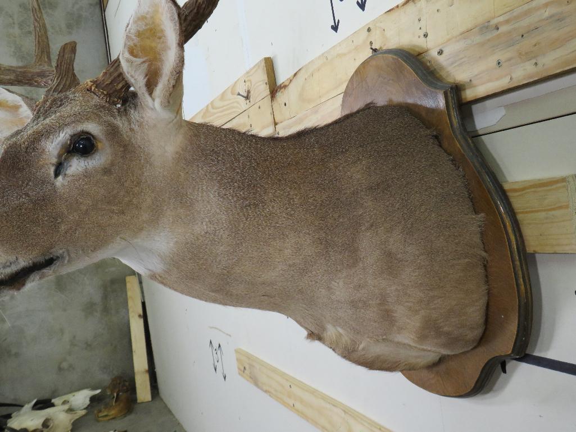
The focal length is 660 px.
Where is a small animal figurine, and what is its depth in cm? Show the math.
Location: (116, 400)
Endpoints: (107, 421), (125, 380)
Size in pixels = sqrt((125 - 107)^2 + (421 - 380)^2) = 45 px
Actual size: about 21.2 cm
Distance = focal length * actual size / size in pixels = 660 * 21.2 / 45 = 310.9 cm
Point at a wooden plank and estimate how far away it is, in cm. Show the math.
Location: (137, 340)
Endpoints: (132, 276), (144, 401)
Size in pixels = sqrt((144 - 132)^2 + (401 - 276)^2) = 126 px
Actual size: about 62.4 cm
Distance = focal length * actual size / size in pixels = 660 * 62.4 / 126 = 326.9 cm
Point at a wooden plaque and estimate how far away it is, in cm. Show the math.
Location: (485, 199)
Endpoints: (405, 52), (503, 358)
Size in pixels = sqrt((503 - 405)^2 + (358 - 52)^2) = 321 px
Actual size: about 48.6 cm
Distance = focal length * actual size / size in pixels = 660 * 48.6 / 321 = 99.9 cm
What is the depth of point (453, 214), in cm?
99.3
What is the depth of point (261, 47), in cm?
157.2
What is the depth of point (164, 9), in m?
0.947
